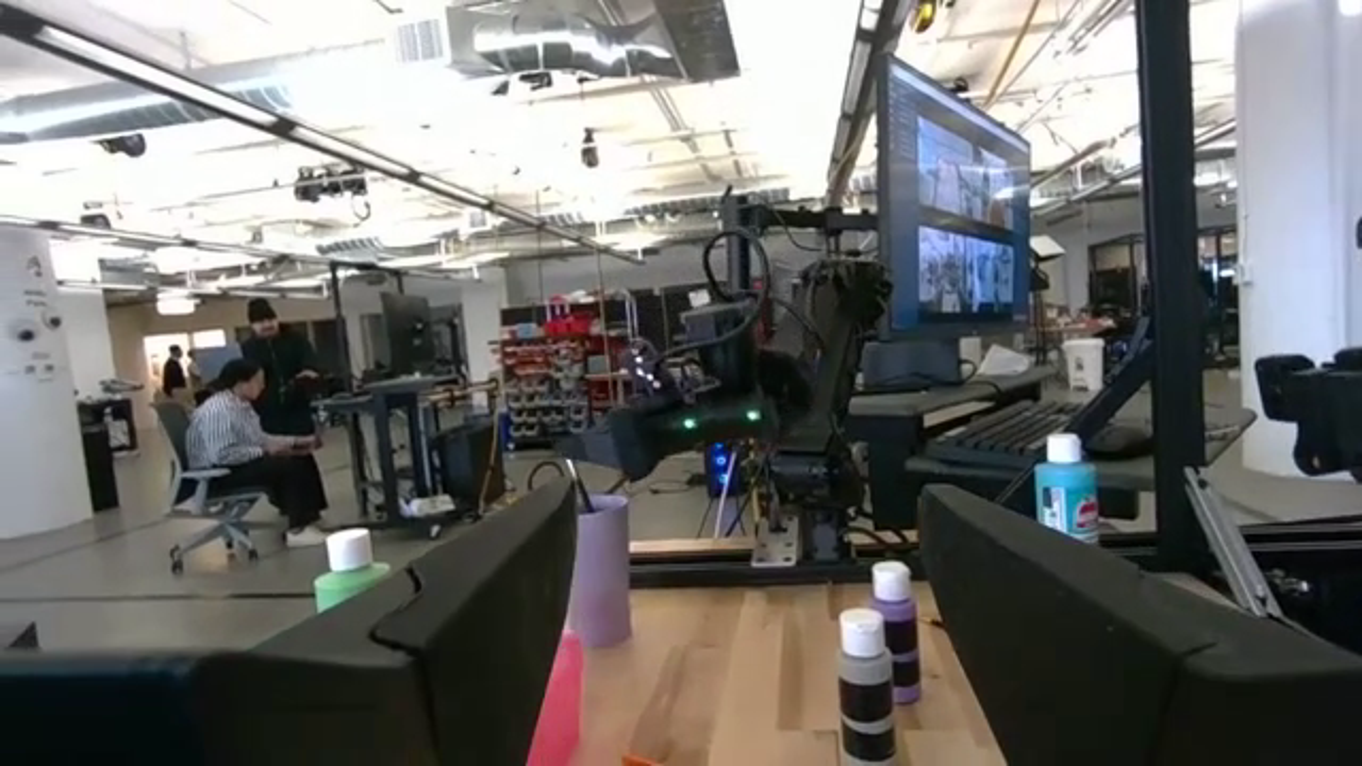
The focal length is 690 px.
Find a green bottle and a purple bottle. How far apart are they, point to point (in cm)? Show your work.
Green bottle: at (356, 562), depth: about 47.1 cm
Purple bottle: at (890, 575), depth: about 48.2 cm
Gap across the image: about 37.0 cm
Depth gap = 48.2 - 47.1 = 1.1 cm
Straight-line distance = sqrt(gap across the image^2 + depth gap^2) = sqrt(37.0^2 + 1.1^2) = 37.0 cm
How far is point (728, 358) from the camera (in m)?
0.597
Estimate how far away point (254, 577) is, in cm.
292.1
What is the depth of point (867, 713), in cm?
42.0
